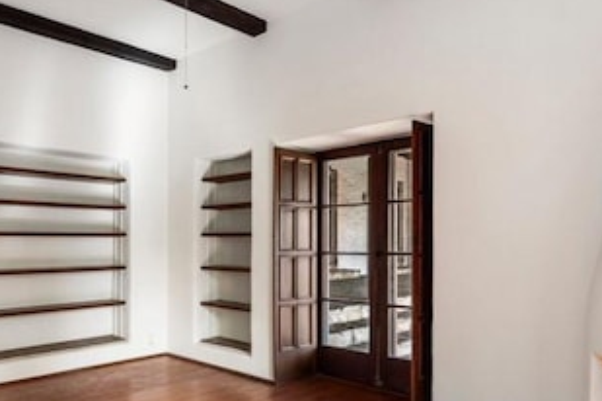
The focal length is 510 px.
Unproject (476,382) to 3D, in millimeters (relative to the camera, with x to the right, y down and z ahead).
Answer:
(1045, 1162, 3474)

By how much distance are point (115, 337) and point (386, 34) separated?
3.63 metres

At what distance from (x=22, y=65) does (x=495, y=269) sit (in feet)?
12.9

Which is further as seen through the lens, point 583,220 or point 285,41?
point 285,41

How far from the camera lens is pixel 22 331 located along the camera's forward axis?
4.17 metres

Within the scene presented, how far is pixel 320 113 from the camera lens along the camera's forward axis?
170 inches

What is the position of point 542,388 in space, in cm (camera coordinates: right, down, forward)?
(132, 110, 325)

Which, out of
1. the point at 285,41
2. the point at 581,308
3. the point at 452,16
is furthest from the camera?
the point at 285,41

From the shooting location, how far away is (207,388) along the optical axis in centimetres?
412

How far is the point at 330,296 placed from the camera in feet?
15.9

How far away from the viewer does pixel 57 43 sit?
439 cm

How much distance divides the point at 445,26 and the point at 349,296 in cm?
224

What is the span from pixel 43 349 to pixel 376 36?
3.82 meters

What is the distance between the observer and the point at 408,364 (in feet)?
14.0

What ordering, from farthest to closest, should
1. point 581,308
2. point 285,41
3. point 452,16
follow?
point 285,41 > point 452,16 > point 581,308

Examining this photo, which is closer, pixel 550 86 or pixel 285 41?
pixel 550 86

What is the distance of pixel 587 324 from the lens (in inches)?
118

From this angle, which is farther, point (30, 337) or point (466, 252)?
point (30, 337)

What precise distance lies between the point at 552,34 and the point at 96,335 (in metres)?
4.34

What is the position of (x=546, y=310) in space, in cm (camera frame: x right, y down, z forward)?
(133, 65, 328)

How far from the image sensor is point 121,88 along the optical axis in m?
4.93

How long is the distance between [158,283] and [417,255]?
270 centimetres

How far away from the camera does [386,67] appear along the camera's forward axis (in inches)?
158
